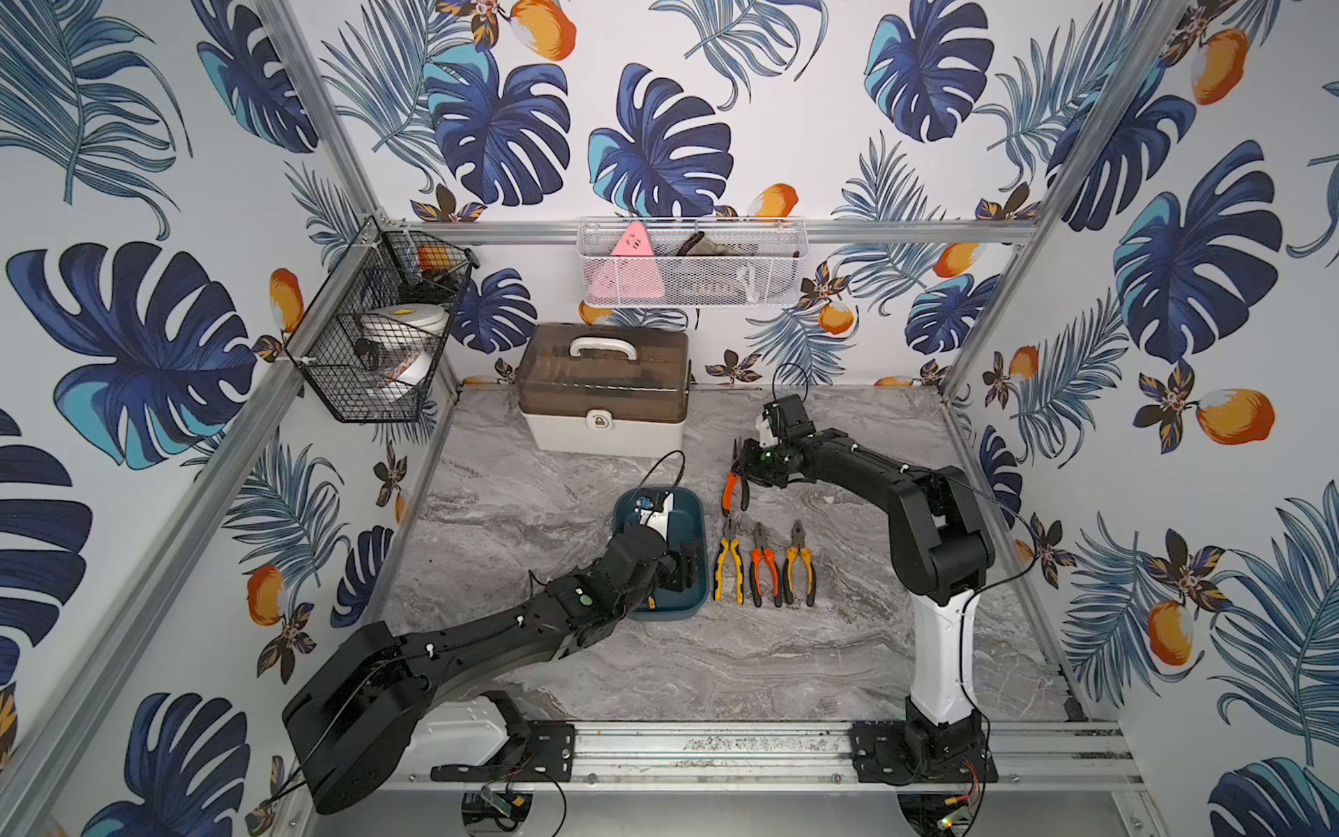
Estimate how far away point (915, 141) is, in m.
0.85
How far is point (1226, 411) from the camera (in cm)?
63.2
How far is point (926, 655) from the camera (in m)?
0.63
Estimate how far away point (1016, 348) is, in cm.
103.0
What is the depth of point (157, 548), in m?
0.54
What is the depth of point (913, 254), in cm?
99.9
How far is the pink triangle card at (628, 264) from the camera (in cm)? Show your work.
Endpoints: (628, 228), (628, 300)
Real span ≈ 12.1 cm
Span in pixels = 300 - 228 = 72 px
Focal length ≈ 520 px
Distance = focal length × real span / span in pixels = 520 × 12.1 / 72 = 87.4 cm
